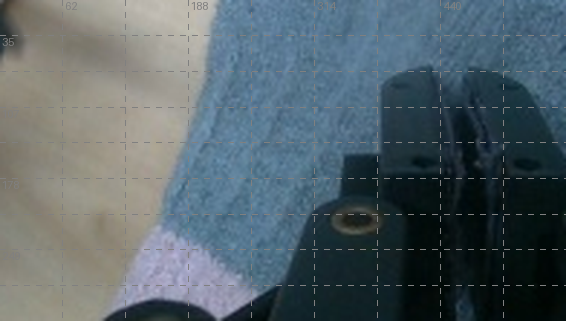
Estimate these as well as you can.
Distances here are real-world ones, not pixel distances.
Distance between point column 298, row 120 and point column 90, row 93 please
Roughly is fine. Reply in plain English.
Best guess: 4in.
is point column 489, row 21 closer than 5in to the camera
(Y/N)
Y
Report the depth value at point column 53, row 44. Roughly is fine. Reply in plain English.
The camera is 8in from point column 53, row 44.
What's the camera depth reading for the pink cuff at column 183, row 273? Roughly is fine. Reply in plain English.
The pink cuff at column 183, row 273 sits about 5in away.
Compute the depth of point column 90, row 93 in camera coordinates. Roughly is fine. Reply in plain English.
The depth is 8in.
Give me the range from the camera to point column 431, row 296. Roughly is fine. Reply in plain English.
Looks like 3in.
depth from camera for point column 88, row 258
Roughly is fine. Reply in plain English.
7in.
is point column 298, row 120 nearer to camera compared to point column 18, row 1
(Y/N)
Y
